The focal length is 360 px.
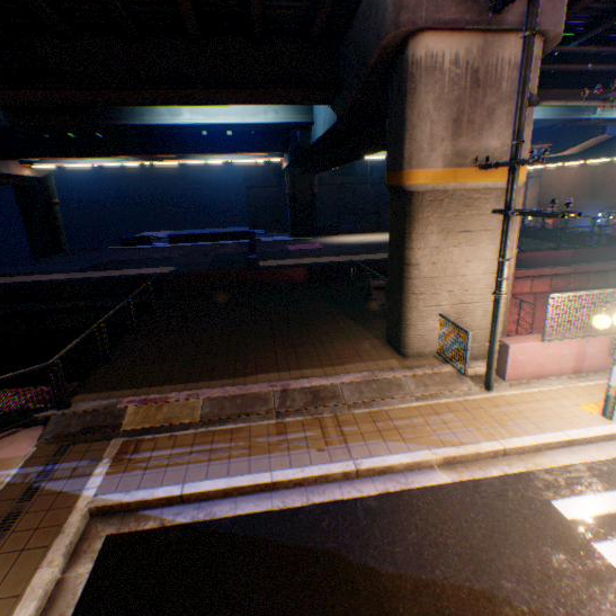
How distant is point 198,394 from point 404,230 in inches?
255

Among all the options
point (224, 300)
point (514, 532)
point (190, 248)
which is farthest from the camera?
point (190, 248)

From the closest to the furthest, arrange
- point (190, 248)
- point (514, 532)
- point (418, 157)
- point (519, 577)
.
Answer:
1. point (519, 577)
2. point (514, 532)
3. point (418, 157)
4. point (190, 248)

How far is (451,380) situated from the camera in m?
8.86

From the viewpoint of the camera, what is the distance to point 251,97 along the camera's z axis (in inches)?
472

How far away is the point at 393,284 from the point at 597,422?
5.38 metres

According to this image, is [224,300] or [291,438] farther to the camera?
[224,300]

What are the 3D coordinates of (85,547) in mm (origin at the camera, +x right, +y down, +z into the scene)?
(-3268, 3510, 5350)

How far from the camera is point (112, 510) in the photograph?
590 cm

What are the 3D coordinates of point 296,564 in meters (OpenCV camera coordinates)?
(-0.15, 3.51, 5.00)

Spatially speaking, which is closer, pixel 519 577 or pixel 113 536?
pixel 519 577

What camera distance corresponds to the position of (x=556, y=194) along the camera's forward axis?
3769 centimetres

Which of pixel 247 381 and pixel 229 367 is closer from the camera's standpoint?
pixel 247 381

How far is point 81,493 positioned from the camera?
607cm

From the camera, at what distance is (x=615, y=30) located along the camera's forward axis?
11.9 metres

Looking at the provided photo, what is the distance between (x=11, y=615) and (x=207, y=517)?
95.2 inches

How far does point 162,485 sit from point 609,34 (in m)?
18.4

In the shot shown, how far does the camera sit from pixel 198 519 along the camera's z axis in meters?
5.74

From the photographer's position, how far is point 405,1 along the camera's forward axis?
7.41 meters

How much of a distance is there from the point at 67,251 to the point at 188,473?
36729mm

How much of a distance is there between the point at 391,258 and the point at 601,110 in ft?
58.0

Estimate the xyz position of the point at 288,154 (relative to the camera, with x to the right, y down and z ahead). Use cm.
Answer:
(-152, -1211, 2824)

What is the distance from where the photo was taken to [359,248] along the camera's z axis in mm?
29909
